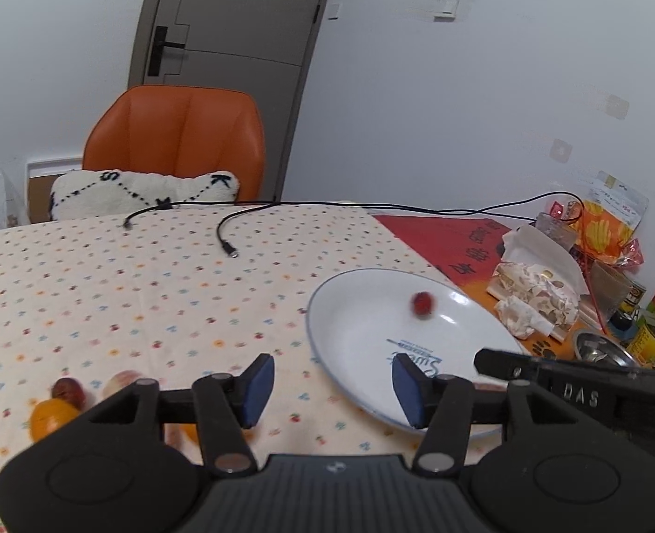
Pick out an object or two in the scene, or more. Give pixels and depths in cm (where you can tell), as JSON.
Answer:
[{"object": "white plate", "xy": [362, 331], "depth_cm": 31.2}, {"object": "small red fruit", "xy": [422, 303], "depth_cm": 35.2}, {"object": "orange chair", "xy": [175, 140], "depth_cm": 78.9}, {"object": "dark red fruit", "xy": [66, 390], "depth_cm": 16.5}, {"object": "peeled fruit", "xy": [122, 381]}]

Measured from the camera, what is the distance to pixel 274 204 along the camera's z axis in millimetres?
559

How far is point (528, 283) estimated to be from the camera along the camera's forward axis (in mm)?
413

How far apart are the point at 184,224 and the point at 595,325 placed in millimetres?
655

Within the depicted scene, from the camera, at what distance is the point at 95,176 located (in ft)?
2.14

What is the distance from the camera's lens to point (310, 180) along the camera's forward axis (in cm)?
165.9

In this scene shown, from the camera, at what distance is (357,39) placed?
1.26m

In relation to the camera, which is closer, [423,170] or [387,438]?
[387,438]

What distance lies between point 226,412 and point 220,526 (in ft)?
0.13

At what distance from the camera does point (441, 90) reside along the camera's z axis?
0.97 metres

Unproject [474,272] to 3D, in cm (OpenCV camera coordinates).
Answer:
(23.3, 0.8, 51.7)

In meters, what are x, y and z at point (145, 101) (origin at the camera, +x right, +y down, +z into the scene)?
(-0.467, -0.424, 0.727)

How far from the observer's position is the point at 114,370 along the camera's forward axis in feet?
0.70

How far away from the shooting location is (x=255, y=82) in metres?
1.50

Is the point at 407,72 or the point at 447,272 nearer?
the point at 447,272

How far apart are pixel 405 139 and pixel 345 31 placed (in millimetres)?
683

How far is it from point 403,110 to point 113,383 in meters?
1.20

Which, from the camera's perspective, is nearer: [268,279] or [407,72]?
[268,279]
